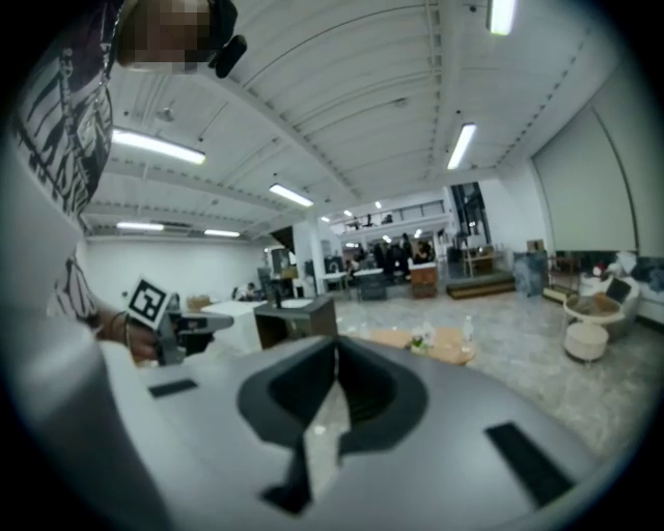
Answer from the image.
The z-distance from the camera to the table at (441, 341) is 0.93 metres.
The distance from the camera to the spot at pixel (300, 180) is 2.99 metres.
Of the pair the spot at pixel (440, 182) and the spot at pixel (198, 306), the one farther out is the spot at pixel (198, 306).
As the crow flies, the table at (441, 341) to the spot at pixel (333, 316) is 1.04 metres.
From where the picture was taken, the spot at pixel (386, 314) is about 2.85 metres away.
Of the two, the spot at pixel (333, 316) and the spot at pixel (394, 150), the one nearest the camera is the spot at pixel (333, 316).
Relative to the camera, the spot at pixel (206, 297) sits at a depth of 4.04 metres.
